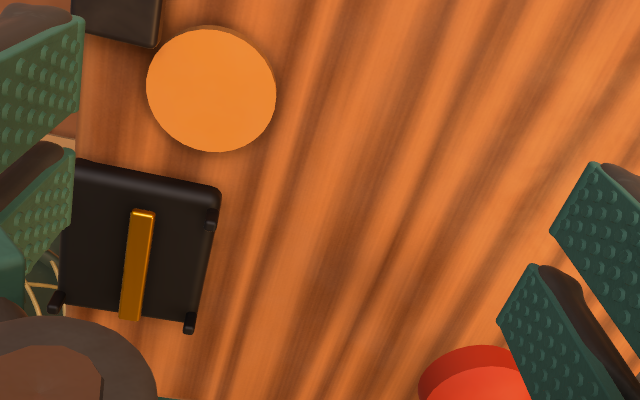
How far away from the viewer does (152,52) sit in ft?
1.24

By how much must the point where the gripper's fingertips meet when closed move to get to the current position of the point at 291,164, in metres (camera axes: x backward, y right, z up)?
(-0.299, -0.023, 0.026)

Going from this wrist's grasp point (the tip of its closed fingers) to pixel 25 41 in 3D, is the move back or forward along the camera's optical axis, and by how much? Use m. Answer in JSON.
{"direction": "back", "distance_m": 0.039}

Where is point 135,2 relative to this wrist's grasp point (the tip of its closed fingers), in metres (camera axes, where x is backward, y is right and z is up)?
(-0.211, -0.115, 0.121)

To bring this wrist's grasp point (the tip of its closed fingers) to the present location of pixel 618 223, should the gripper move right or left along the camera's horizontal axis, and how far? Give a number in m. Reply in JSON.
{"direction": "right", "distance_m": 0.060}

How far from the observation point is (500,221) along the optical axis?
46.9 cm

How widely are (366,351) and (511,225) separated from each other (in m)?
0.19

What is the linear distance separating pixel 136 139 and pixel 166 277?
0.12m

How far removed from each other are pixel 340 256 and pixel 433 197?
9.5 centimetres

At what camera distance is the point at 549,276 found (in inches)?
5.25

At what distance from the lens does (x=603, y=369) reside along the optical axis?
4.32 inches

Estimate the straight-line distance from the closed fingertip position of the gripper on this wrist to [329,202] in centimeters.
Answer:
32.0

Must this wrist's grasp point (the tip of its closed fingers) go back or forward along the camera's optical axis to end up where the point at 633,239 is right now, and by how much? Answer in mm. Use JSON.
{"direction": "back", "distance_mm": 24}

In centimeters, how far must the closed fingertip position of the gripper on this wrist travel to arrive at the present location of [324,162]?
30.2

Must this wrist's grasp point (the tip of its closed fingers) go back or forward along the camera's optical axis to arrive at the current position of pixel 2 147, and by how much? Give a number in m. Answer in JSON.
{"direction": "back", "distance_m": 0.040}

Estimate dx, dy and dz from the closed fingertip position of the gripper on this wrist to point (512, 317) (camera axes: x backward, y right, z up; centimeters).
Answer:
(-1.2, 4.9, -3.2)

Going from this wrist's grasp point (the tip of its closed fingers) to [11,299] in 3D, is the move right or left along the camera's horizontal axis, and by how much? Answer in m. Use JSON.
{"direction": "left", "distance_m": 0.029}

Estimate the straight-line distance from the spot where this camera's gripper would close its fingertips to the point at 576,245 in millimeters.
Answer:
58

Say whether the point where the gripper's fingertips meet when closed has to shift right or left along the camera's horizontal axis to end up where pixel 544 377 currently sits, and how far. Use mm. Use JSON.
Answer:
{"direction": "right", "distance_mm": 50}

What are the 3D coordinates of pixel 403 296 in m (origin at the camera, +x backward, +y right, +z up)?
(-0.507, 0.077, -0.090)
